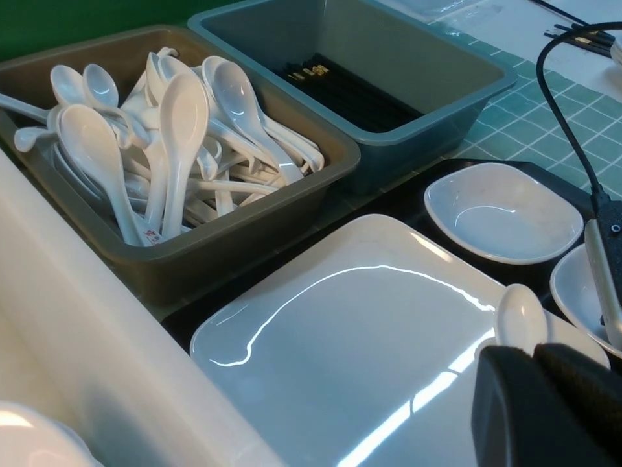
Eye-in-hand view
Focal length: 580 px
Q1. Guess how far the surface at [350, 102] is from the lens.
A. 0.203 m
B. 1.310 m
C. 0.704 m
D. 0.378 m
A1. C

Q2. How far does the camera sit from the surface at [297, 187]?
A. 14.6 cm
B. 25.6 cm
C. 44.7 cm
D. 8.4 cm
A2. C

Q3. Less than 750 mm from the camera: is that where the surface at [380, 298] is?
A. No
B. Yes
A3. B

